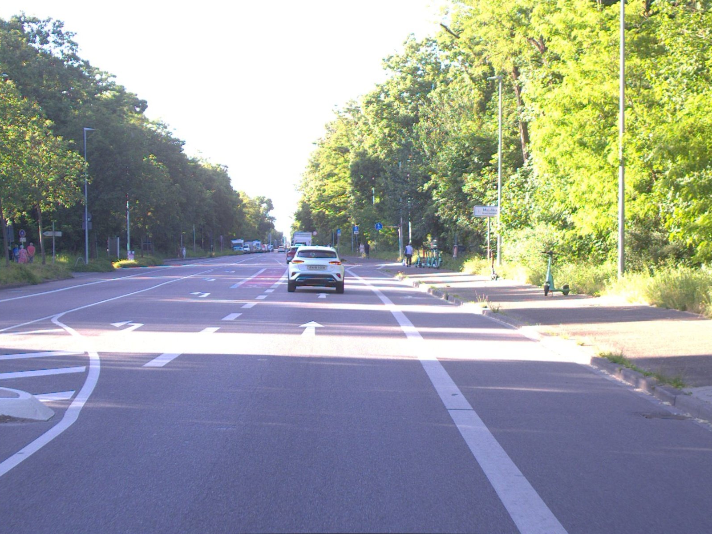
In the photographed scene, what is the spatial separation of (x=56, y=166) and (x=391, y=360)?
48.3m

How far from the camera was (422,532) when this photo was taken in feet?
26.9

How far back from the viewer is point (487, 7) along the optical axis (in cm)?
7111

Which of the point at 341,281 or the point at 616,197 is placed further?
the point at 341,281

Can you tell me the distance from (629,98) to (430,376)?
82.9ft

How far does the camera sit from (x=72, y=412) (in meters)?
13.7

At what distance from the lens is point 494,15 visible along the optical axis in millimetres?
61262

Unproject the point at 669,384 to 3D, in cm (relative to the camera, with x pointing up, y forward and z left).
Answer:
(-122, 1603, -329)

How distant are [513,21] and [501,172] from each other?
16017mm

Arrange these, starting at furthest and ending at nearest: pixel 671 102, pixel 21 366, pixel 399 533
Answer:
pixel 671 102 > pixel 21 366 > pixel 399 533

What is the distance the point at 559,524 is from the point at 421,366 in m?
10.8

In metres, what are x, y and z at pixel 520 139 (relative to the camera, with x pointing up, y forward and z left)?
(6.51, 78.17, -8.44)

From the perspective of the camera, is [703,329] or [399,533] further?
[703,329]

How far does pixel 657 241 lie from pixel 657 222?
97 centimetres

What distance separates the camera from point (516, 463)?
10.9 metres

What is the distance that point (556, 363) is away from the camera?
20.0m

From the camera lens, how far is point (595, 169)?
47488 mm

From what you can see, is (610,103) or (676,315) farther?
(610,103)

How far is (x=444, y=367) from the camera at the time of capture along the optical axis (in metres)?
19.1

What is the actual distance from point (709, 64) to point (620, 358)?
679 inches

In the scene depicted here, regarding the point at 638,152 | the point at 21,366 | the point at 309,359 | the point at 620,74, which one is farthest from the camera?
the point at 620,74

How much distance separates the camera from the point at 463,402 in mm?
15078

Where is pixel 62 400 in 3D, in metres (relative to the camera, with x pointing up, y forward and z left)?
(-1.28, 14.68, 2.82)
